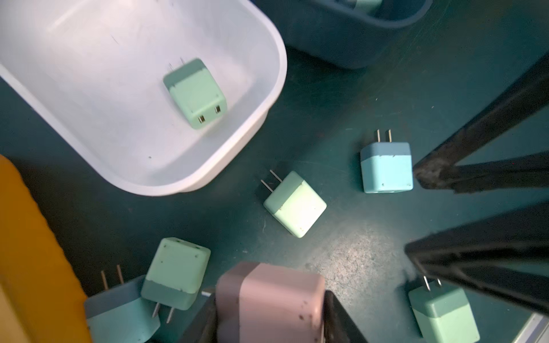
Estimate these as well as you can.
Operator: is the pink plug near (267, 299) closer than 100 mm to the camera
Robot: yes
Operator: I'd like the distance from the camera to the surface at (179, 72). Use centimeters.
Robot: 17.4 cm
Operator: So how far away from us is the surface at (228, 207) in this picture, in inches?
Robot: 7.4 in
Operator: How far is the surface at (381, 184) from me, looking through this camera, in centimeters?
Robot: 18.2 cm
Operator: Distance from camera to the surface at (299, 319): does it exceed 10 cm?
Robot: no
